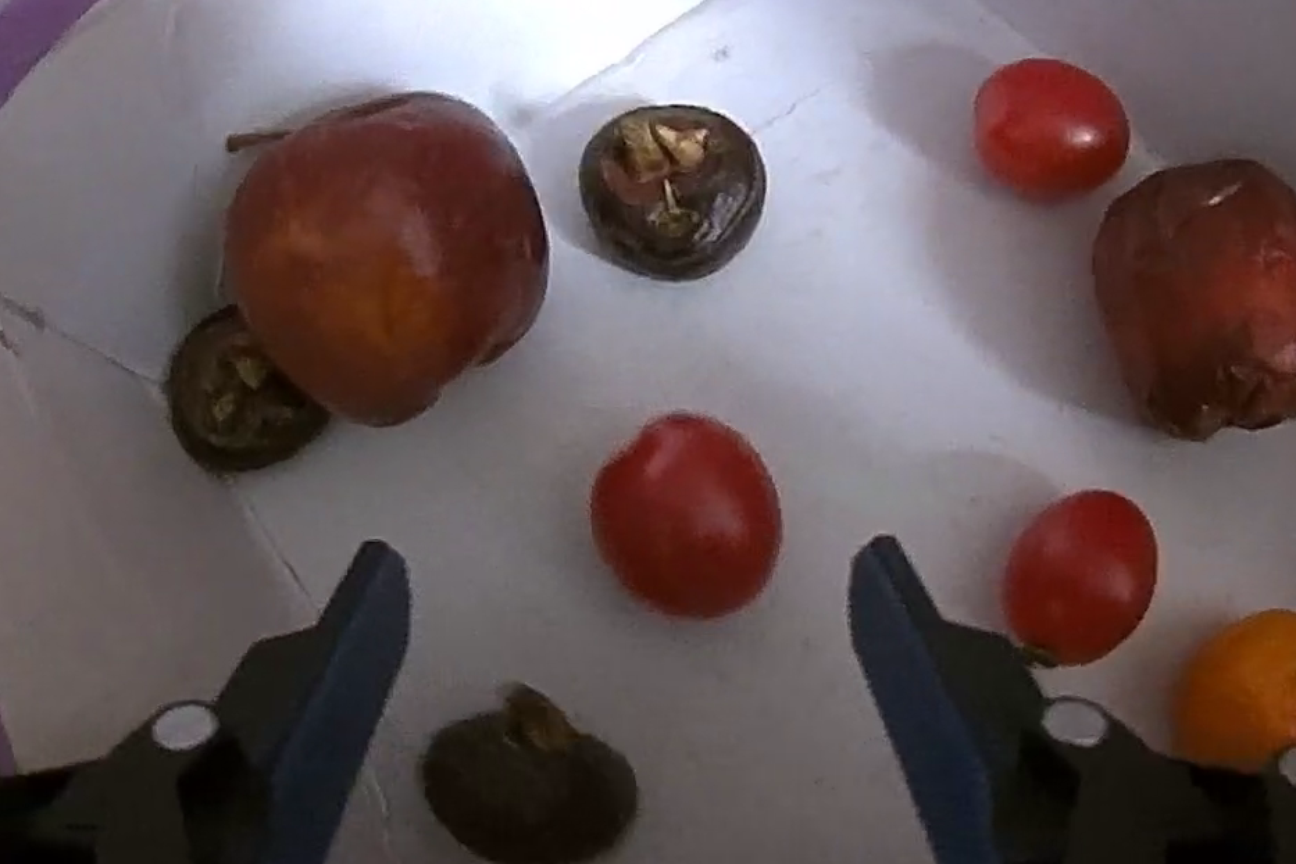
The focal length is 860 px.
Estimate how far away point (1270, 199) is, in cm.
14.0
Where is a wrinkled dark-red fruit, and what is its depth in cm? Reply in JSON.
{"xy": [1221, 299], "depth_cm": 13.8}
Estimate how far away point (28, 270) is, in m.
0.13
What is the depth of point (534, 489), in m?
0.18
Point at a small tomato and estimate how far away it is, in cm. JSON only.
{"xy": [1050, 125], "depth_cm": 17.3}
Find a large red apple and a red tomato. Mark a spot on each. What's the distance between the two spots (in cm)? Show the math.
Large red apple: pixel (388, 257), depth ≈ 13.9 cm
Red tomato: pixel (686, 516), depth ≈ 15.4 cm
Difference in the image plane ≈ 6.9 cm
Depth difference = 15.4 − 13.9 = 1.5 cm
Distance = √(difference in the image plane² + depth difference²) = √(6.9² + 1.5²) = 7.1 cm
